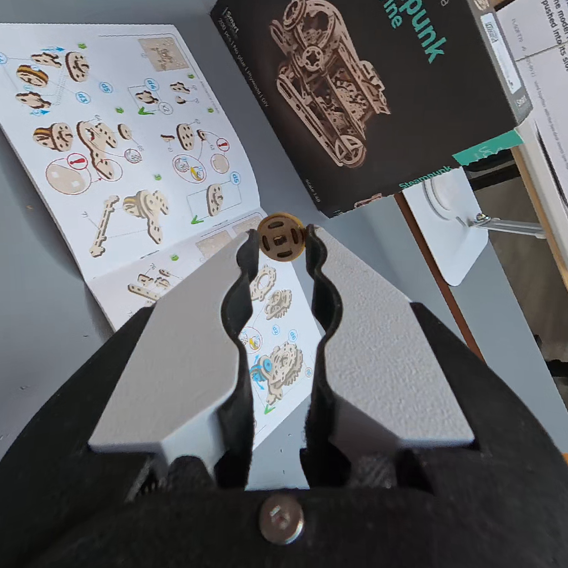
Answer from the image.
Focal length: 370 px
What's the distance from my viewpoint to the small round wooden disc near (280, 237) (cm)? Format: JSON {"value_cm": 15.0}
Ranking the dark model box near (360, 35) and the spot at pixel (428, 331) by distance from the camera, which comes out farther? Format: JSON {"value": "dark model box near (360, 35)"}
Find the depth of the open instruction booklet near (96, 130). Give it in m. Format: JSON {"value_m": 0.218}
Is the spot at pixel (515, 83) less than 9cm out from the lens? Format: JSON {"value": false}
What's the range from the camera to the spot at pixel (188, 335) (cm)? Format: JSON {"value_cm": 8.7}
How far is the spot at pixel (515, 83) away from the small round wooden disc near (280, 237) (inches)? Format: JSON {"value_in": 6.9}
